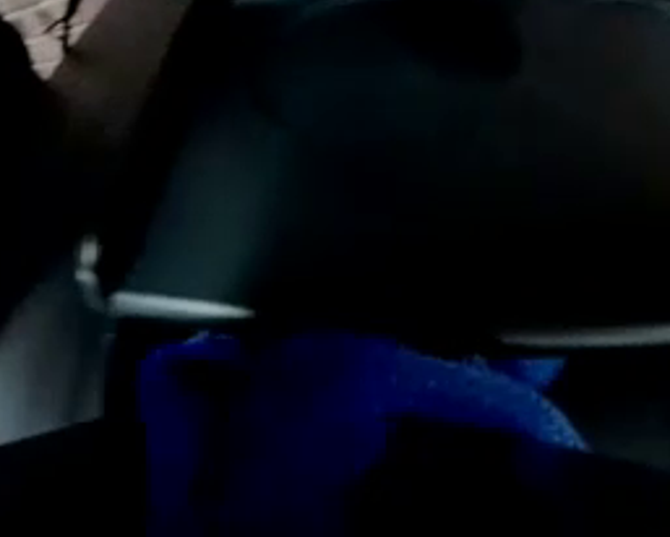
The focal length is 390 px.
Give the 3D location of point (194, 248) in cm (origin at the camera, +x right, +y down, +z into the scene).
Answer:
(-3.7, -0.5, 10.0)

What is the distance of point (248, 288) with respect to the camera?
0.094 meters

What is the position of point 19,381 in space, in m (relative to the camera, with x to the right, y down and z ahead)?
(-0.156, 0.064, 0.161)

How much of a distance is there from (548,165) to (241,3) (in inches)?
5.42

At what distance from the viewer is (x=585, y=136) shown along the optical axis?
100 millimetres

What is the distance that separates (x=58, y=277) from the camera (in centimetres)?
18.6

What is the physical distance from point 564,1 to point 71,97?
0.338 metres

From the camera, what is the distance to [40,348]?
0.169 m

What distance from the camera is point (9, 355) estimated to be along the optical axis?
16.8 cm

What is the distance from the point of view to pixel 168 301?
0.099 metres

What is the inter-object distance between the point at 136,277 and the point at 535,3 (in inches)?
6.58

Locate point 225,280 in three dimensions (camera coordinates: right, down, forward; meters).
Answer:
(-0.027, 0.003, 0.095)

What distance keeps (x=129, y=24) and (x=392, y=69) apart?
318 mm

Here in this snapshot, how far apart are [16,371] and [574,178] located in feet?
0.815

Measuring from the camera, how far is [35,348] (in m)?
0.169

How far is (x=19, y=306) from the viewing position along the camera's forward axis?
18.1cm

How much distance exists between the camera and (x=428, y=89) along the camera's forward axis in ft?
0.365
